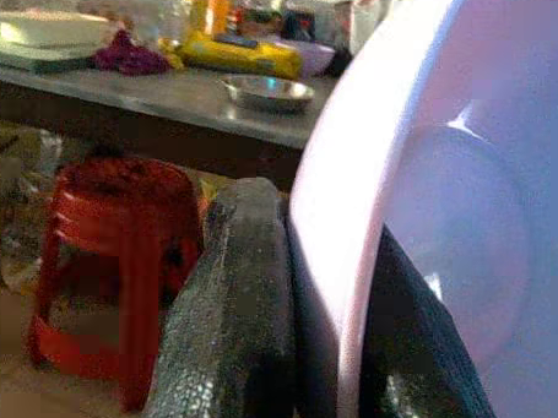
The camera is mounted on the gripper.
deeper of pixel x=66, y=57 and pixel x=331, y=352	Pixel x=66, y=57.
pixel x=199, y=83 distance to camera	860 millimeters.
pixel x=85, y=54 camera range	845 millimeters.
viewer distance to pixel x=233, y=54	968 millimeters.
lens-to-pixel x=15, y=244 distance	1276 millimeters.
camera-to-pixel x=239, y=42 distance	995 millimeters.
